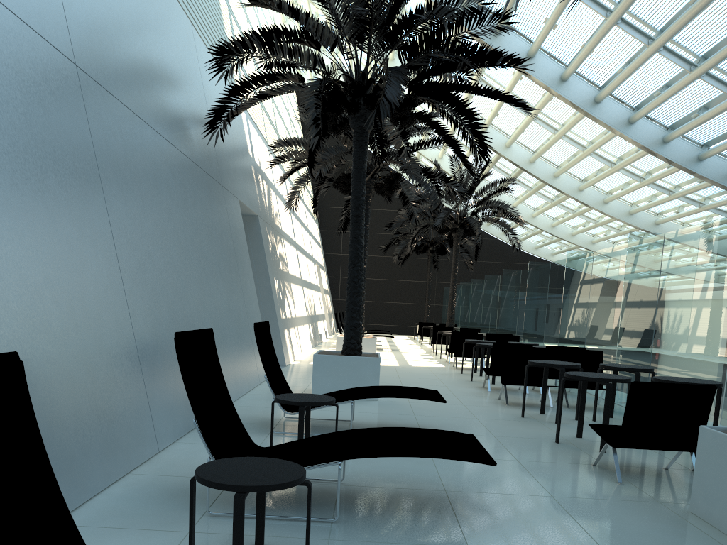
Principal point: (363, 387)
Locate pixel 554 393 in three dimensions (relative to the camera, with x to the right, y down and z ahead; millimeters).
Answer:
(3472, 107, 11274)

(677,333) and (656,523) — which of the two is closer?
(656,523)

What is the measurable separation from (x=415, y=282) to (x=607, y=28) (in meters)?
22.0

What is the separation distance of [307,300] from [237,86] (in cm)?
1175

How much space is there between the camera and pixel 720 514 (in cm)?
415

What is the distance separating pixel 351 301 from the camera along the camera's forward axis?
9569mm

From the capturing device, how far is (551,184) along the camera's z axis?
2089 cm

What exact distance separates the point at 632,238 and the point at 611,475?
4.74 metres

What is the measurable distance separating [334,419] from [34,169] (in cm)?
418

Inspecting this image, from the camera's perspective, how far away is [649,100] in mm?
14236

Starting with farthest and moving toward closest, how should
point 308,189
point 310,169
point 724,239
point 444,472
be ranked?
point 308,189, point 310,169, point 724,239, point 444,472

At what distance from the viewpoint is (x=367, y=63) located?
28.7 ft

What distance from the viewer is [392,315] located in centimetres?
3411

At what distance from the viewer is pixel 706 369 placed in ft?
24.8

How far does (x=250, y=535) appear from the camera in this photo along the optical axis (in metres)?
3.64

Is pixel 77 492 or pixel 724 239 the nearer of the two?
pixel 77 492

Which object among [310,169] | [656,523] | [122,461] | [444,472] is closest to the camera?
[656,523]

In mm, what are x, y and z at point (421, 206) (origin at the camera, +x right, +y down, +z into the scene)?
(2135, -6674, 22840)

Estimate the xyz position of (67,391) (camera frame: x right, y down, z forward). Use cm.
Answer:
(-194, 2, 405)

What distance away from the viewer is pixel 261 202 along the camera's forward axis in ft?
46.0

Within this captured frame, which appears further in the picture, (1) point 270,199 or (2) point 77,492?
(1) point 270,199

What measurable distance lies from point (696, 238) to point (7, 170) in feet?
25.4

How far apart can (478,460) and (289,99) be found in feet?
89.5
